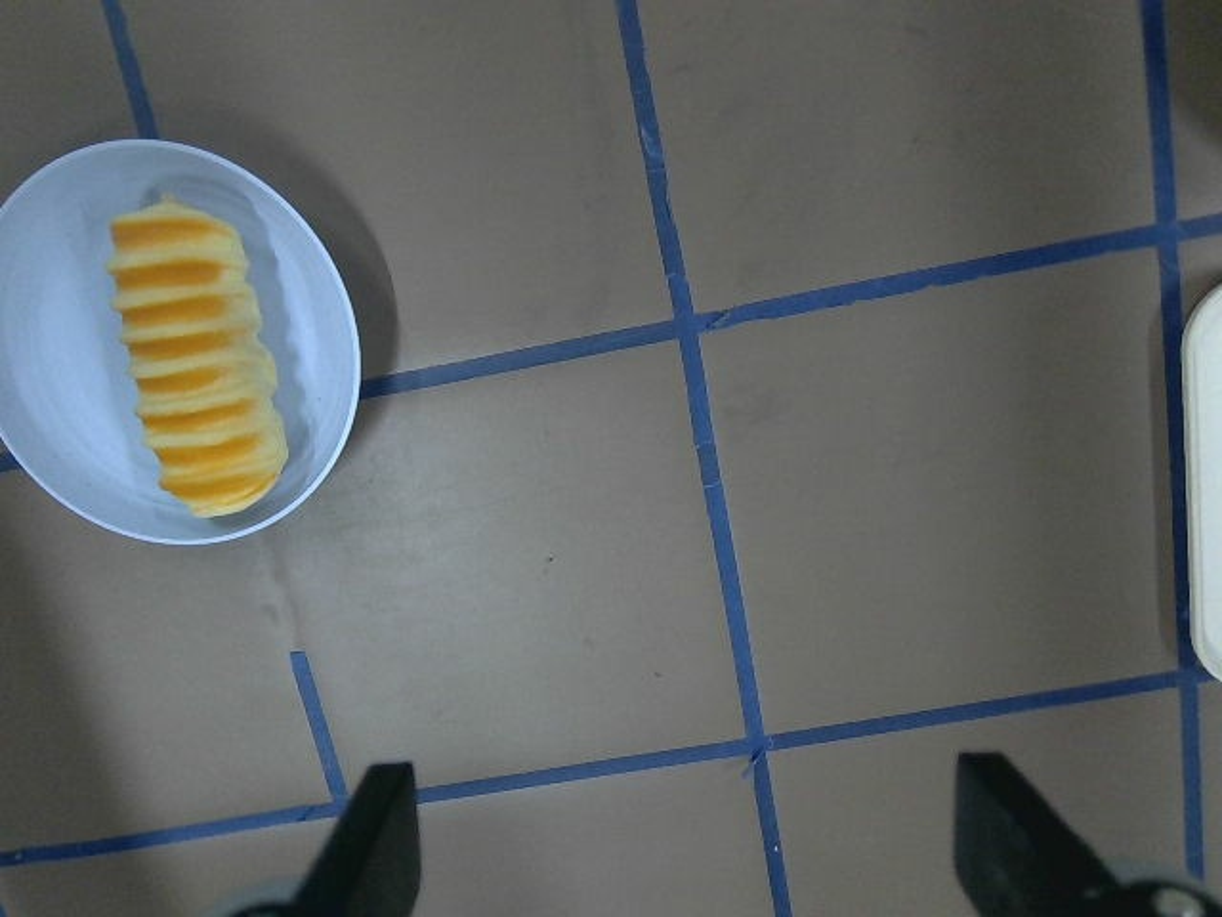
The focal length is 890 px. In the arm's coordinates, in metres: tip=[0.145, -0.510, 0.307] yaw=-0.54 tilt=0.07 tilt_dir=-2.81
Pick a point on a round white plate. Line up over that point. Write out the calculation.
Round white plate: at (69, 425)
Going straight down, the gripper lands at: (665, 468)
Error right in the picture ≈ -0.316 m
Error up in the picture ≈ 0.032 m
Picture right, in the arm's axes = (cos(yaw), sin(yaw)) = (cos(-0.54), sin(-0.54)) = (0.858, -0.514)
Picture up, in the arm's axes = (-sin(yaw), cos(yaw)) = (0.514, 0.858)
Move = error right × picture right + error up × picture up = -0.316 × (0.858, -0.514) + 0.032 × (0.514, 0.858) = (-0.255, 0.190) m
New position = tip + move = (0.145, -0.510) + (-0.255, 0.190) = (-0.110, -0.320) m
Length of the move = √((-0.255)² + 0.190²) = 0.318 m
Already lined up (within 0.02 m)? 0.318 ≥ 0.02, so no
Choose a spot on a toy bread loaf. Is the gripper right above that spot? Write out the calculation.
Toy bread loaf: at (201, 363)
Going straight down, the gripper lands at: (665, 468)
Error right in the picture ≈ -0.220 m
Error up in the picture ≈ 0.064 m
Picture right, in the arm's axes = (cos(yaw), sin(yaw)) = (cos(-0.54), sin(-0.54)) = (0.858, -0.514)
Picture up, in the arm's axes = (-sin(yaw), cos(yaw)) = (0.514, 0.858)
Move = error right × picture right + error up × picture up = -0.220 × (0.858, -0.514) + 0.064 × (0.514, 0.858) = (-0.156, 0.168) m
New position = tip + move = (0.145, -0.510) + (-0.156, 0.168) = (-0.011, -0.342) m
Length of the move = √((-0.156)² + 0.168²) = 0.229 m
Lined up (within 0.02 m)? 0.229 ≥ 0.02, so no
